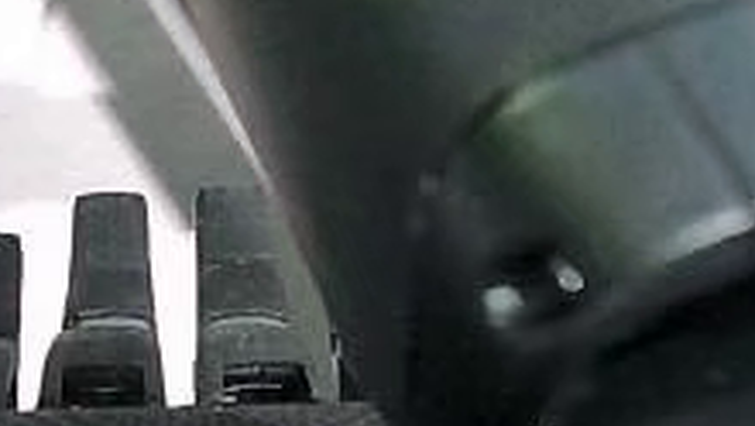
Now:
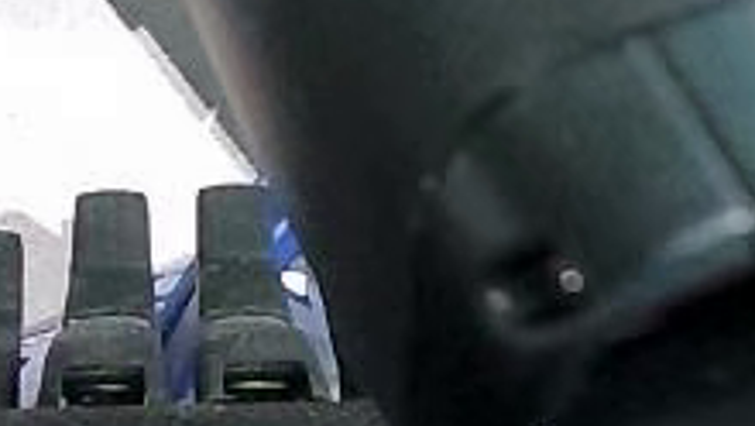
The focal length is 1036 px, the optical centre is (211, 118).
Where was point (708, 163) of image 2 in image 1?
on the gripper
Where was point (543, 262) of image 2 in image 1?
on the gripper
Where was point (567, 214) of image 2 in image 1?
on the gripper
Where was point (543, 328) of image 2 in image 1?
on the gripper
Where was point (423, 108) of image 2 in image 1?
on the gripper
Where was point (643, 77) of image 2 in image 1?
on the gripper
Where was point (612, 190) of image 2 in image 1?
on the gripper
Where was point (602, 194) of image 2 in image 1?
on the gripper
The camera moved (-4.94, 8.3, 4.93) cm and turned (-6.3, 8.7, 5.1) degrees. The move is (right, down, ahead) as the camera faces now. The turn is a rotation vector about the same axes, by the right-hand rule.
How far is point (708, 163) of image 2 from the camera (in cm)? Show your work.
In image 1: it moves with the camera, so can't triangulate
Depth ≈ 5.5 cm
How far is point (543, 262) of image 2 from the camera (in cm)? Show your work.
In image 1: it moves with the camera, so can't triangulate
Depth ≈ 5.7 cm
